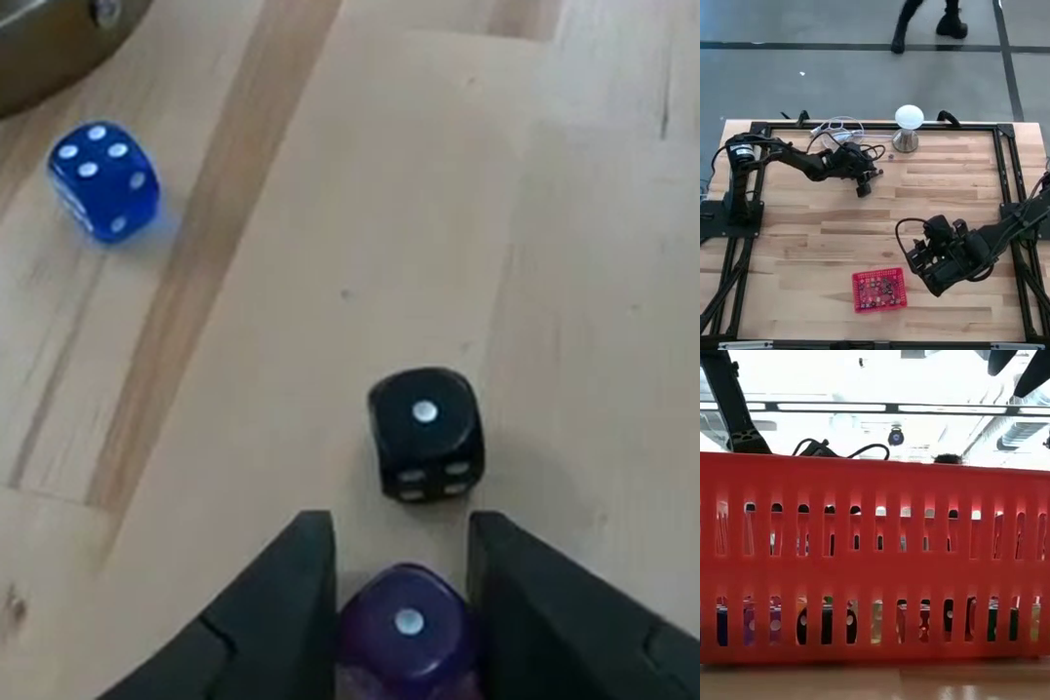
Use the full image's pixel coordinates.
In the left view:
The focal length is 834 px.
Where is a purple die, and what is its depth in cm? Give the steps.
Position in the image: (403, 646)
Edge pixels: (353, 682), (467, 608)
Apparent size = √((467 − 353)² + (682 − 608)²) = 136 px
Actual size ≈ 1.5 cm
Distance from the camera = focal length × actual size ÷ apparent size = 834 × 1.5 ÷ 136 = 9.2 cm
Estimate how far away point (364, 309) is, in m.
0.139
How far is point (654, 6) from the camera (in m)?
0.161
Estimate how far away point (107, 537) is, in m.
0.127
